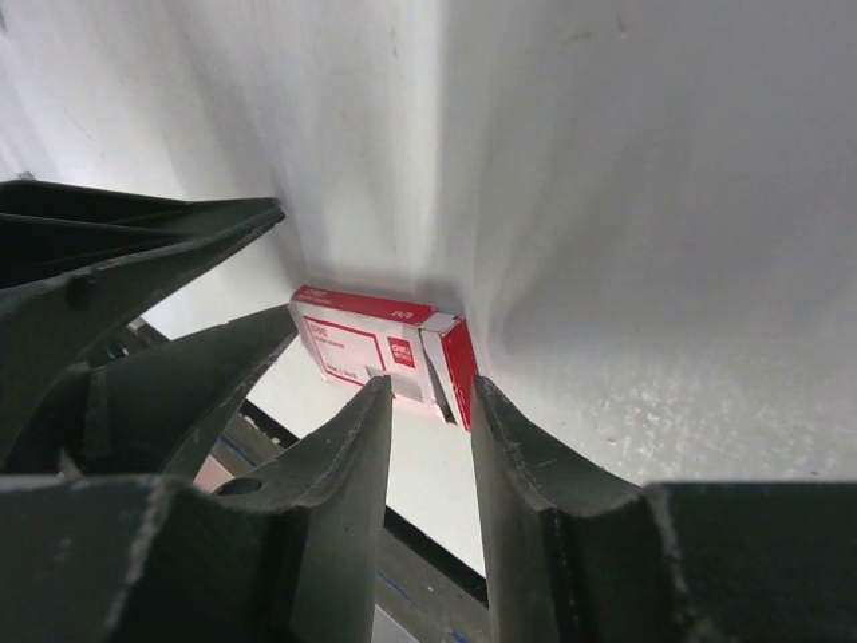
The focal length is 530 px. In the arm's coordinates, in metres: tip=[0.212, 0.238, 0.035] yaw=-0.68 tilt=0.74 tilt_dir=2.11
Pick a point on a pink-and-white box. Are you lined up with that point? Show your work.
Pink-and-white box: pixel (358, 338)
Where the gripper would land if lowered straight down: (450, 368)
Offset right in the picture ≈ -0.036 m
Offset up in the picture ≈ -0.005 m, after correcting for the viewing angle (in raw pixels, the point is above the landing spot)
Picture right, in the arm's axes = (cos(yaw), sin(yaw)) = (cos(-0.68), sin(-0.68)) = (0.778, -0.629)
Picture up, in the arm's axes = (-sin(yaw), cos(yaw)) = (0.629, 0.778)
Move = offset right * picture right + offset up * picture up = -0.036 * (0.778, -0.629) + (-0.005) * (0.629, 0.778) = (-0.031, 0.019) m
Goal = tip + move = (0.212, 0.238) + (-0.031, 0.019) = (0.181, 0.257) m
Length of the move = sqrt((-0.031)^2 + 0.019^2) = 0.036 m
Lined up (within 0.02 m)? 0.036 >= 0.02, so no
